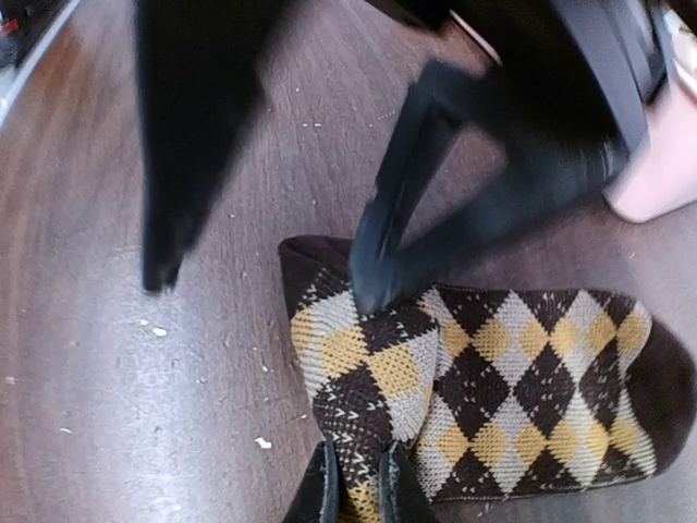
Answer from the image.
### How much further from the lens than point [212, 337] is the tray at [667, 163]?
About 21 mm.

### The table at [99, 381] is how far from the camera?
About 100 mm.

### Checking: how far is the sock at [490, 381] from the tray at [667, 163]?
About 143 mm.

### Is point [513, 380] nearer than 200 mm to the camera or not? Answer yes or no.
Yes.

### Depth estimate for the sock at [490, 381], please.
About 113 mm.

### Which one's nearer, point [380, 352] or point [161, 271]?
Point [161, 271].

